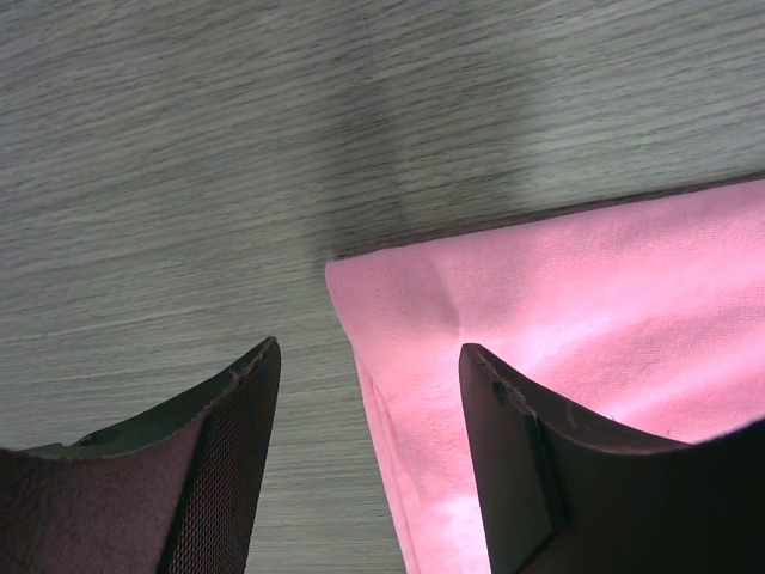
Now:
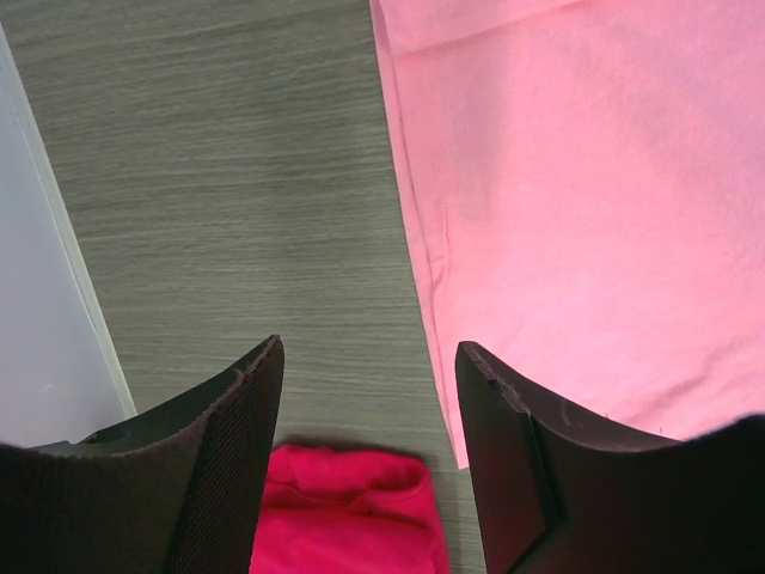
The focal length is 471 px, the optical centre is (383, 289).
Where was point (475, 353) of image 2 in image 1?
on the gripper
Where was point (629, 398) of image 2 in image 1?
out of view
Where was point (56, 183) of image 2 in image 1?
out of view
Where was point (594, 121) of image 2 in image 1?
hidden
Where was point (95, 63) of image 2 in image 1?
[5, 398]
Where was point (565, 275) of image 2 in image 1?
hidden
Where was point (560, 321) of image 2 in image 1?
out of view
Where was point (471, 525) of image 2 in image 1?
out of view
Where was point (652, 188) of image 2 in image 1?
hidden
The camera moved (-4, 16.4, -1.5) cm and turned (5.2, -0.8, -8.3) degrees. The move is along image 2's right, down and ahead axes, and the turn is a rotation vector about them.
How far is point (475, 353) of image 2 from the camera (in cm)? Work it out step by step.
Match in image 1: it moves with the camera, so can't triangulate
Depth: about 13.1 cm
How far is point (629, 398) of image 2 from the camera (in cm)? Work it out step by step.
Match in image 1: out of view, so can't triangulate
Depth: about 24.7 cm
